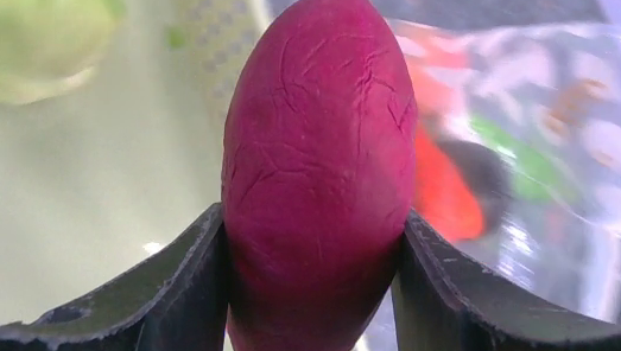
<question>Compared with the spot at pixel 479,275, is the spot at pixel 244,255 closer to the camera?</question>
<answer>No</answer>
<question>So how far away from us is the spot at pixel 442,12 in this picture?</question>
<answer>41.7 cm</answer>
<question>How long would a straight line from the spot at pixel 410,120 to the spot at pixel 361,228 be?</question>
<answer>2.7 cm</answer>
<question>Compute the depth of the spot at pixel 410,120 in camera coordinates.</question>
<answer>11.5 cm</answer>
<question>does the spot at pixel 215,305 sit further than 20 cm away from the lens</question>
<answer>No</answer>
<question>the depth at the spot at pixel 284,146?</question>
<answer>10.8 cm</answer>
